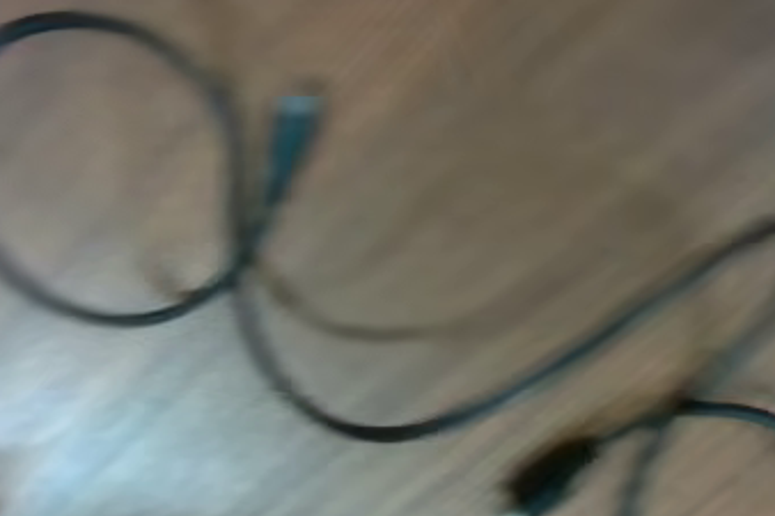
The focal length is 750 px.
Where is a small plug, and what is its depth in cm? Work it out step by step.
Pixel: (542, 480)
Endpoints: (503, 514), (596, 443)
Apparent size = √((596 - 503)² + (514 - 443)²) = 117 px
Real size ≈ 5.0 cm
Depth = focal length · real size / apparent size = 750 · 5.0 / 117 = 32.1 cm
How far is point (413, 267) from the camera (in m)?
0.298
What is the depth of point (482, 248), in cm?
29.3
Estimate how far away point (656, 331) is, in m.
0.293
